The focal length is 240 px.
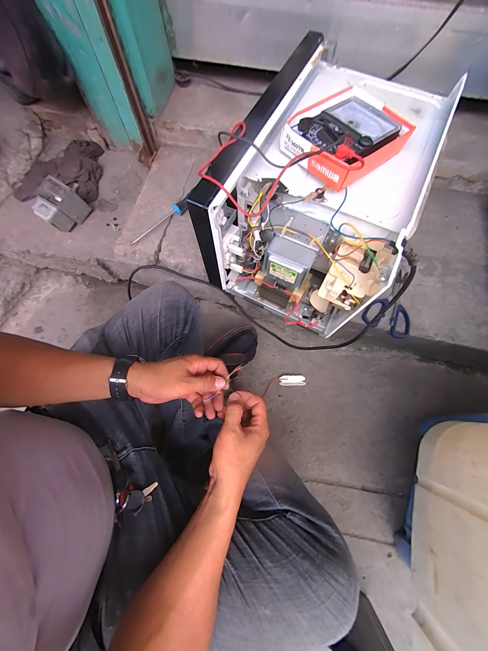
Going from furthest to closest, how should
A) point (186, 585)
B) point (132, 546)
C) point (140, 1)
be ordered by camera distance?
point (140, 1) > point (132, 546) > point (186, 585)

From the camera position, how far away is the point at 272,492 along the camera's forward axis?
0.386m

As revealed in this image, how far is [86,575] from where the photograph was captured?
28.4 cm

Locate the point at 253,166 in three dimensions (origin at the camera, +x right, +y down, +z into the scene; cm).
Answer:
(1.5, -25.2, 38.6)

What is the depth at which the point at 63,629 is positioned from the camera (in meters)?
0.261

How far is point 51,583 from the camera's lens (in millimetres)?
242

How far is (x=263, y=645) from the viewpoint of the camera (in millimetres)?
288

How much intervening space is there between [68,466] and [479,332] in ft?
2.591

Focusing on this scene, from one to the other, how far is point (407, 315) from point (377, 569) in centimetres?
61.4

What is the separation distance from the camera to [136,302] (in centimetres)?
50.9

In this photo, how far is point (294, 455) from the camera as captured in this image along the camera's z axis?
2.157 ft

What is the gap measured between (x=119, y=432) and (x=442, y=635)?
1.724 ft

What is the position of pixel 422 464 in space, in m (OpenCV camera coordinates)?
(0.314, 0.245, 0.428)

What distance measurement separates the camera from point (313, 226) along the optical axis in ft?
1.219

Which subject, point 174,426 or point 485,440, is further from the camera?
point 174,426

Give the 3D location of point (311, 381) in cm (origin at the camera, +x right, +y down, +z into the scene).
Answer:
(19.8, 16.3, 71.0)

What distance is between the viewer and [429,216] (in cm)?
63.6

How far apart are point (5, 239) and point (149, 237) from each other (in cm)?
41.4

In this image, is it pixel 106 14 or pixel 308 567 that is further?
pixel 106 14

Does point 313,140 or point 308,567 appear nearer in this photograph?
point 308,567

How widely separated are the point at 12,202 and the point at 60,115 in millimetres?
294

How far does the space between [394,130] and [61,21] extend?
28.26 inches

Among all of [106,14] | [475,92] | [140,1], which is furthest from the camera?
[475,92]
